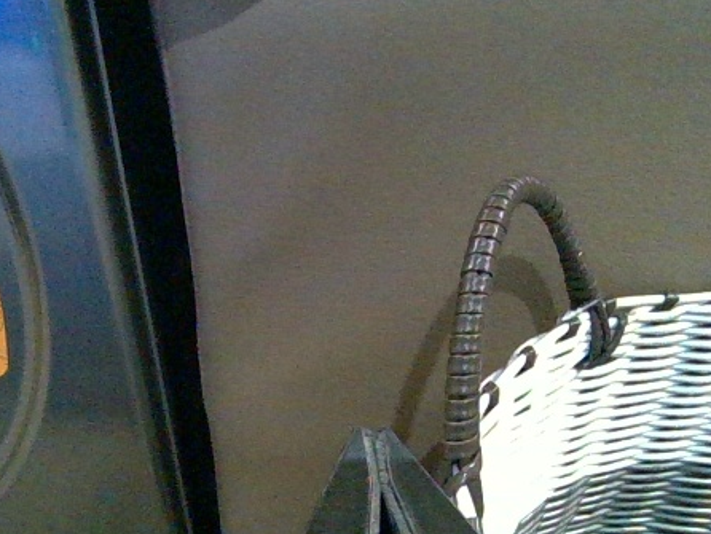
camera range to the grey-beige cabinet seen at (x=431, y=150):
30.5 centimeters
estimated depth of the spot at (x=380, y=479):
8.7 centimeters
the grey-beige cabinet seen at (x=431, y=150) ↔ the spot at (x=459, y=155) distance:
1.4 centimeters
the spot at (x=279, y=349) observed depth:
35.7 centimeters
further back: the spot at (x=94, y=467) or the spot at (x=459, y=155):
the spot at (x=94, y=467)
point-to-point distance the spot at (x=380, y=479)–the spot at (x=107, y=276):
25.9 centimeters
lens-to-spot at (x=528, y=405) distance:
28.3 centimeters
